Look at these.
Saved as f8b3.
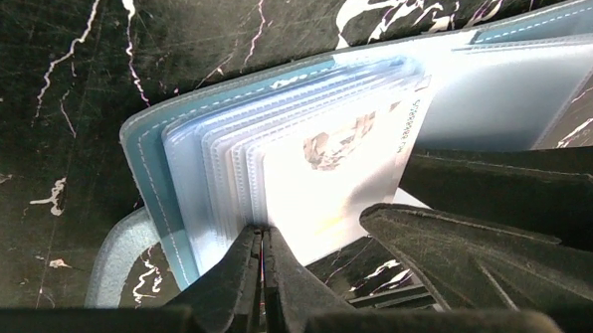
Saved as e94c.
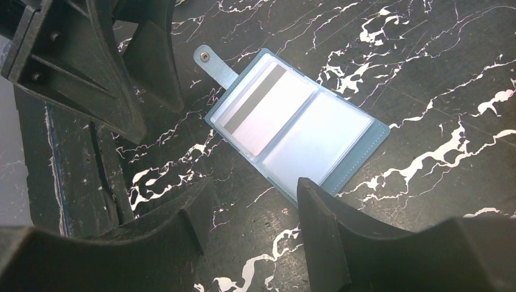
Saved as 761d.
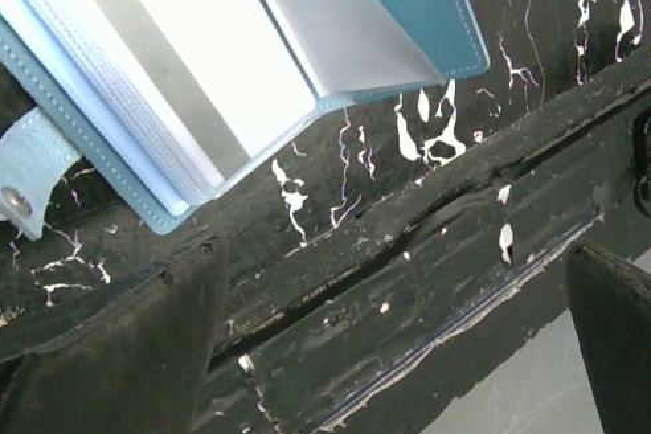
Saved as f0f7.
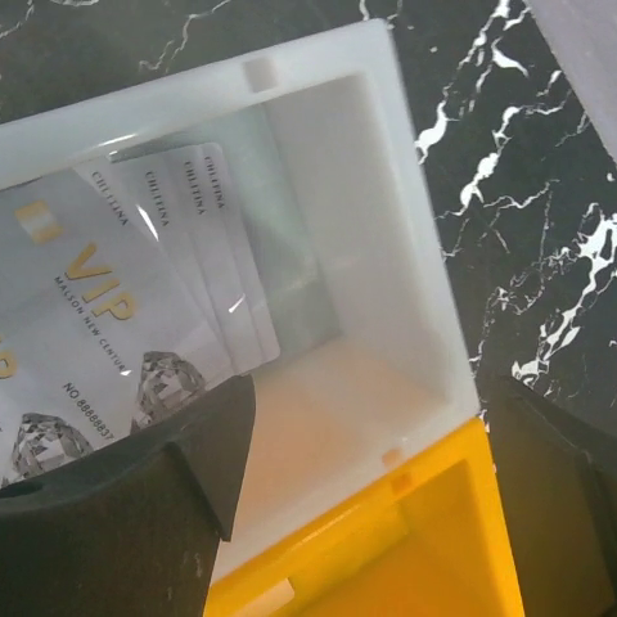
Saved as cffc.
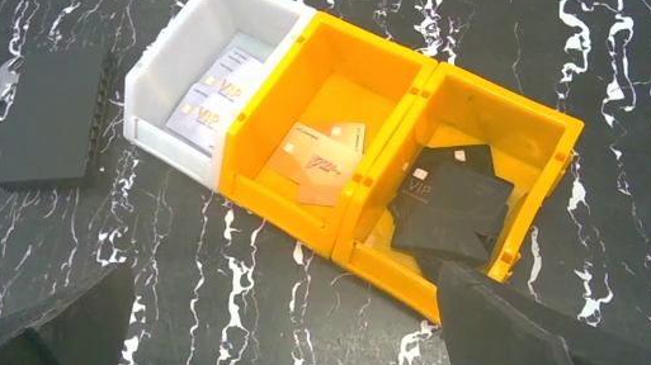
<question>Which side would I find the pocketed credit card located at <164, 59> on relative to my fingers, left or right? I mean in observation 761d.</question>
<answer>left</answer>
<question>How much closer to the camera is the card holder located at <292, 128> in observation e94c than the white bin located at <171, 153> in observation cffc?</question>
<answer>260 mm</answer>
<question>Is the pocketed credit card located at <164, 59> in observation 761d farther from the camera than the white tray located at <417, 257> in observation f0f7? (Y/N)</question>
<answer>Y</answer>
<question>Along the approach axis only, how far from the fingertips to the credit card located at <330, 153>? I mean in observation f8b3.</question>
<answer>approximately 6 mm</answer>
